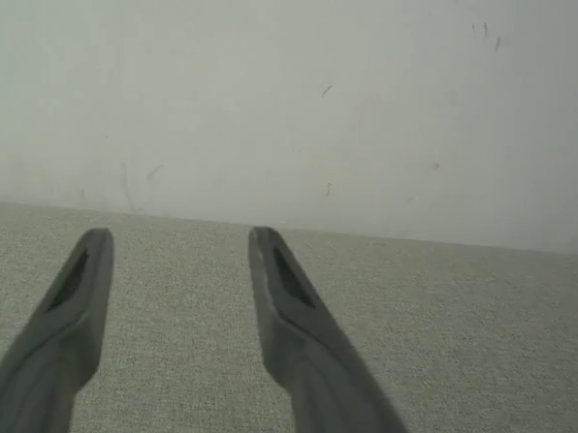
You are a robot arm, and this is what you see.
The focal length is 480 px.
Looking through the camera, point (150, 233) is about 16.9 in away.
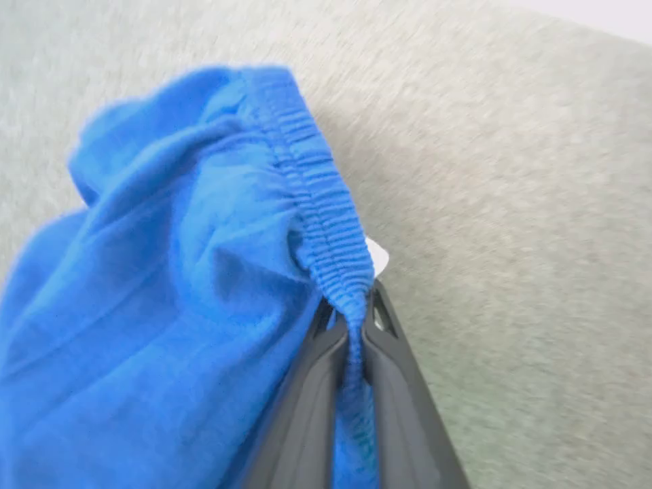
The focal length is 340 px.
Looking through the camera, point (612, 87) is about 6.9 in away.
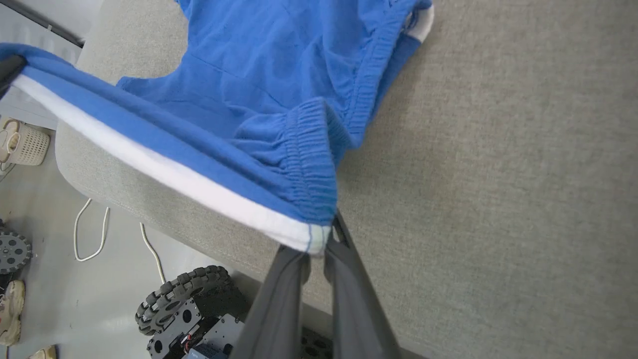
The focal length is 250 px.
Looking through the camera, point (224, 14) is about 9.3 in away.
